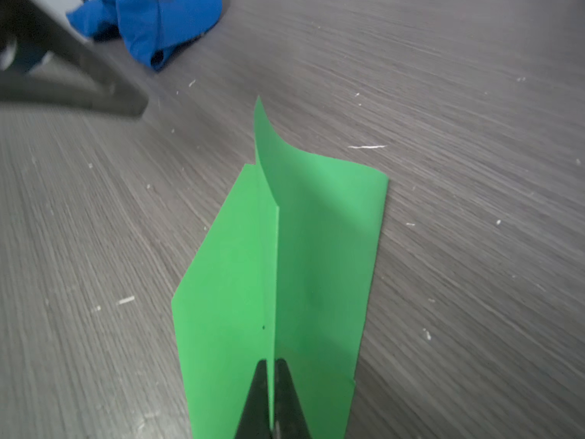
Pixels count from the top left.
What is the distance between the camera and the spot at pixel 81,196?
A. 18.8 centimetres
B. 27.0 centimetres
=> A. 18.8 centimetres
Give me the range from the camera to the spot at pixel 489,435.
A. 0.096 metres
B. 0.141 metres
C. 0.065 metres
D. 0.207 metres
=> A. 0.096 metres
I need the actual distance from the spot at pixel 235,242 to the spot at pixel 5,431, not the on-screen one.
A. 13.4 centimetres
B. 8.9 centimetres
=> A. 13.4 centimetres
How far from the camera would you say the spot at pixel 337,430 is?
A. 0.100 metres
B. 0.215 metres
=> A. 0.100 metres
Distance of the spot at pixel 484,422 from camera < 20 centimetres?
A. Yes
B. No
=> A. Yes
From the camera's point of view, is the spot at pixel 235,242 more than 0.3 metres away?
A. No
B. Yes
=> A. No
